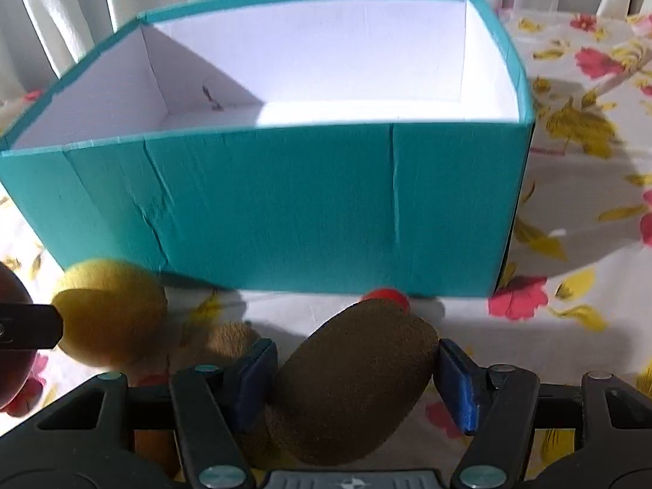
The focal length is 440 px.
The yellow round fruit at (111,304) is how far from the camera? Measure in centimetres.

19 cm

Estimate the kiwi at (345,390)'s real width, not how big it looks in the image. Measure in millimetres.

37 mm

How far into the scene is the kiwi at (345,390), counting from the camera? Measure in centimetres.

11 cm

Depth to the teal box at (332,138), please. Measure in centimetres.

16 cm

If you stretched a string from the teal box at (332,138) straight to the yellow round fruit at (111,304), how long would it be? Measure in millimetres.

131 mm

